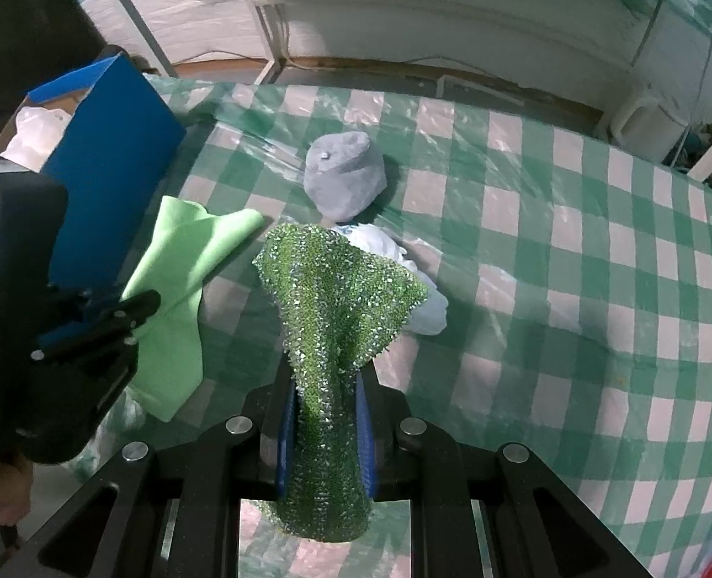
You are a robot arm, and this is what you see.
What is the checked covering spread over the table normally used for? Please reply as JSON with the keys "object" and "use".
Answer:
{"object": "checked tablecloth", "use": "covering and protecting a table"}
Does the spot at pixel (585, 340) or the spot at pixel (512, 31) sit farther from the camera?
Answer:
spot at pixel (512, 31)
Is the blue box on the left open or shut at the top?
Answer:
The blue box is open at the top.
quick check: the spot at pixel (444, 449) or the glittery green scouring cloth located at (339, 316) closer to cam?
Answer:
spot at pixel (444, 449)
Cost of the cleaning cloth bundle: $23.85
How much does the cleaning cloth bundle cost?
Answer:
The cleaning cloth bundle costs $23.85.
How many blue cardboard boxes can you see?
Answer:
There is one blue cardboard box.
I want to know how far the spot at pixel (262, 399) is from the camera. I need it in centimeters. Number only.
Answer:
9.1
